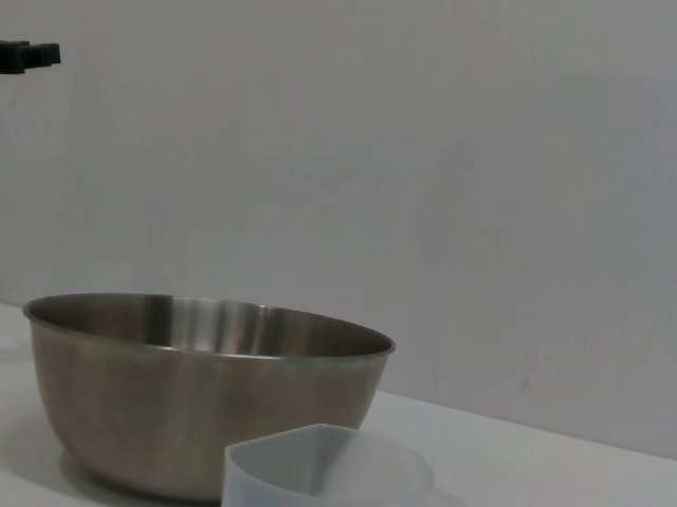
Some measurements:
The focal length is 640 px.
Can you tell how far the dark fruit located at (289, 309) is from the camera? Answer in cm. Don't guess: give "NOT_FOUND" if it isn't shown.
NOT_FOUND
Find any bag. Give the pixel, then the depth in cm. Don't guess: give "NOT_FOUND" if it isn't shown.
NOT_FOUND
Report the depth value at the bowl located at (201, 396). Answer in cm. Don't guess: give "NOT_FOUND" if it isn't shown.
31.4 centimetres
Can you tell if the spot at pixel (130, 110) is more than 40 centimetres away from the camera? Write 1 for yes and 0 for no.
1
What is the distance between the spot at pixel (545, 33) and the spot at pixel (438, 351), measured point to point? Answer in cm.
31.0 centimetres
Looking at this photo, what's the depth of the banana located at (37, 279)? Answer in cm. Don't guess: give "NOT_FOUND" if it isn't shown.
NOT_FOUND
